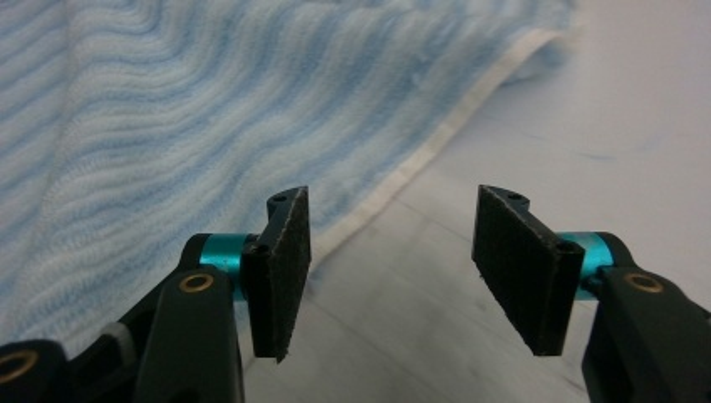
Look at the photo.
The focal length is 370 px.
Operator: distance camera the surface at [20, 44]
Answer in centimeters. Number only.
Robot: 18.2
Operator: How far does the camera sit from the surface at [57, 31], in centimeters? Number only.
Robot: 18.8
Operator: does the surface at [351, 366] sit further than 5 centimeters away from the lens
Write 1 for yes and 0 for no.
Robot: 1
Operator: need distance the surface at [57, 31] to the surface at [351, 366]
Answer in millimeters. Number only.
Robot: 222
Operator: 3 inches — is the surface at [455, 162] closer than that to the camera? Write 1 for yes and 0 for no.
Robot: 0
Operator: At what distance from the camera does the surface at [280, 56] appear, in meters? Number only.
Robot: 0.164
